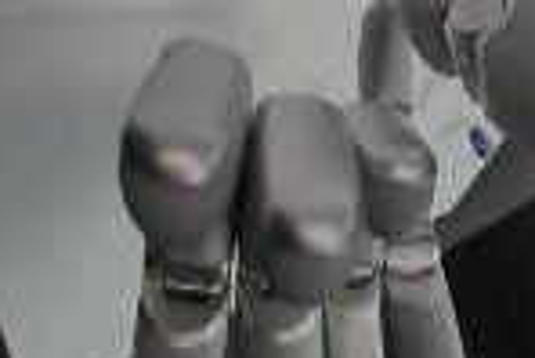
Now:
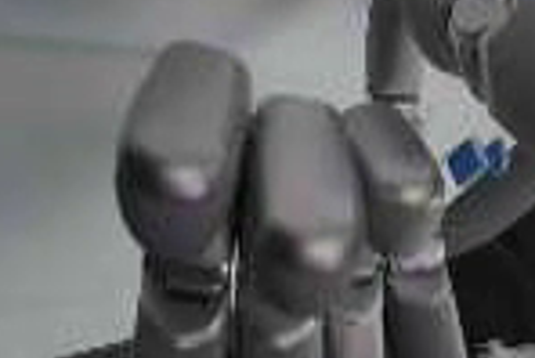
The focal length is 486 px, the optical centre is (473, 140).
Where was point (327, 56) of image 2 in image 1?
out of view
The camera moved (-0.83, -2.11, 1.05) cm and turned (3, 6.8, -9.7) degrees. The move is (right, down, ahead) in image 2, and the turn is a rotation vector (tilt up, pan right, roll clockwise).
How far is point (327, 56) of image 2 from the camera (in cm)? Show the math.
Same point in image 1: out of view, so can't triangulate
Depth ≈ 16.2 cm
